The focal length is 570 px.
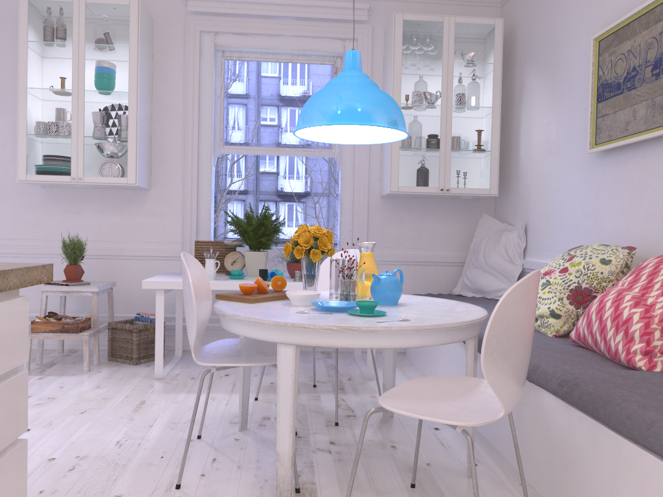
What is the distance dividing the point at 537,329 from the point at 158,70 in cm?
337

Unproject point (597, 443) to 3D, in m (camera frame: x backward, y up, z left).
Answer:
(-1.72, -0.58, -0.79)

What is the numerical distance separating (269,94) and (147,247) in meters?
1.55

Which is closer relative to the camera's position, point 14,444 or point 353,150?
point 14,444

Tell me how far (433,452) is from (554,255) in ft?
5.63

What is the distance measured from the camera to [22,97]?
157 inches

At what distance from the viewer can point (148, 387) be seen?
3.36m

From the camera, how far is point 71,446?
244cm

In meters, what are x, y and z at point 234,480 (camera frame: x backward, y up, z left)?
(-2.14, -0.87, 0.36)

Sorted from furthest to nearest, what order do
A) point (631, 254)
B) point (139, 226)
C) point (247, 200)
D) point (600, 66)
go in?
point (247, 200) → point (139, 226) → point (600, 66) → point (631, 254)

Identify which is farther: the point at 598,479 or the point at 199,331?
the point at 199,331

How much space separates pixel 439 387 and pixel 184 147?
322 cm

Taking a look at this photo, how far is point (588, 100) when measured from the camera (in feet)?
10.6

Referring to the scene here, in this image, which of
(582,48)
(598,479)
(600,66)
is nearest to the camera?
(598,479)

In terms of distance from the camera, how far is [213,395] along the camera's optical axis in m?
3.24

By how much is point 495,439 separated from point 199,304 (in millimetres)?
1424

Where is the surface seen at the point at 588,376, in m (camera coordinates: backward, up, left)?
(-1.90, -0.42, -0.85)

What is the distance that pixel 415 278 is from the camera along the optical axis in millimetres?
4628

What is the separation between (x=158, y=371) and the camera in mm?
3528

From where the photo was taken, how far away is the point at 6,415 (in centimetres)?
118

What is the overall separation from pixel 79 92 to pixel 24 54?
17.5 inches

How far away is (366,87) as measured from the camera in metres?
2.63

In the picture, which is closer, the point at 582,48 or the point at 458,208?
the point at 582,48
